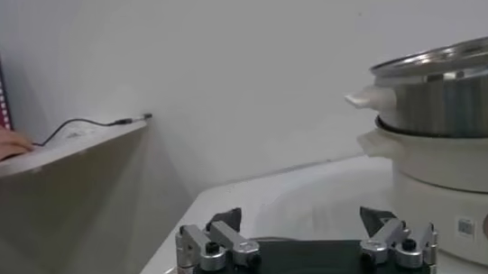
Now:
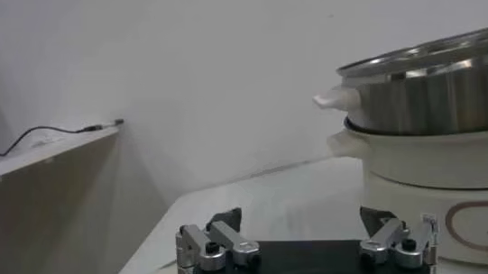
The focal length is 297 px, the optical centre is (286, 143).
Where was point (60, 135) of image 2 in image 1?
[93, 128]
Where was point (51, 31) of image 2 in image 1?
[87, 29]
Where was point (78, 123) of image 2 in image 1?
[110, 117]
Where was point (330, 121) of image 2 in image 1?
[355, 120]
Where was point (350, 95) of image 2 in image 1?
[385, 94]
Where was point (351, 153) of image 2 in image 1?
[382, 153]
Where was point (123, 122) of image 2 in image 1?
[151, 116]
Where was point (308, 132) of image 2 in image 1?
[332, 131]
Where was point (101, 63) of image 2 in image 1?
[132, 59]
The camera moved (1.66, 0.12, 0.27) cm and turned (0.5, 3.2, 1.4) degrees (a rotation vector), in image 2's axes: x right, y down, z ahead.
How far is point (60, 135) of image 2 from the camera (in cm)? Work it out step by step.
In image 1: (93, 128)
Lens distortion: small
Corrected for the turn = (93, 128) rotated by (-0.5, -3.2, -1.4) degrees = (68, 135)
Disparity in x = 68 - 60 = 8 px, too small to triangulate
Depth ≈ 66.4 cm
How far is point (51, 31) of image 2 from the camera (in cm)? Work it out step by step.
In image 1: (87, 29)
Lens distortion: small
Corrected for the turn = (87, 29) rotated by (-0.5, -3.2, -1.4) degrees = (60, 33)
Disparity in x = 60 - 51 = 9 px, too small to triangulate
Depth ≈ 67.0 cm
